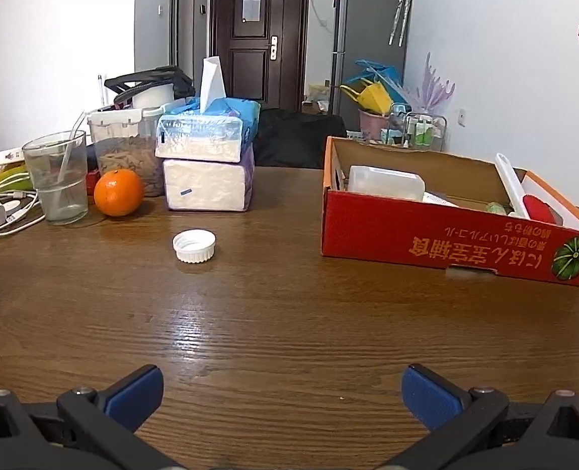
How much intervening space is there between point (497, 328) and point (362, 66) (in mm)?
2613

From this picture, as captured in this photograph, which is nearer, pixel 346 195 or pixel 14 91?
pixel 346 195

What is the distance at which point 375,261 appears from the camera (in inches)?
14.31

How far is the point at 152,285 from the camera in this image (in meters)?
0.312

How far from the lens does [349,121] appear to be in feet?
9.622

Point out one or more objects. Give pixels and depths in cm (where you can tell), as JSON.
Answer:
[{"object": "red cardboard box", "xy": [437, 237], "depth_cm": 34.1}, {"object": "white bottle cap", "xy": [194, 245], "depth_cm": 35.4}, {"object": "glass", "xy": [57, 177]}]

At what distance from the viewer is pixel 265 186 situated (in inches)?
20.90

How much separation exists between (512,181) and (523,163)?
95.2 centimetres

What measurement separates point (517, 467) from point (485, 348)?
240mm

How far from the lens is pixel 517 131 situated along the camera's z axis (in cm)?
122.7

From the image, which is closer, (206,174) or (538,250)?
(538,250)

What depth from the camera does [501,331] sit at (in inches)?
10.92

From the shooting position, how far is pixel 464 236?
1.103 feet

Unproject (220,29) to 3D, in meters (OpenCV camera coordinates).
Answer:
(-0.825, -2.541, 4.063)

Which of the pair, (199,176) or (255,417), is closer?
(255,417)

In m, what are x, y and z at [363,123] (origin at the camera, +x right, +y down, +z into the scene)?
(0.562, -0.854, 2.743)

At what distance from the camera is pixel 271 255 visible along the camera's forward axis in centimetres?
36.5

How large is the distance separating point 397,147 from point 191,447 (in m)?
0.476
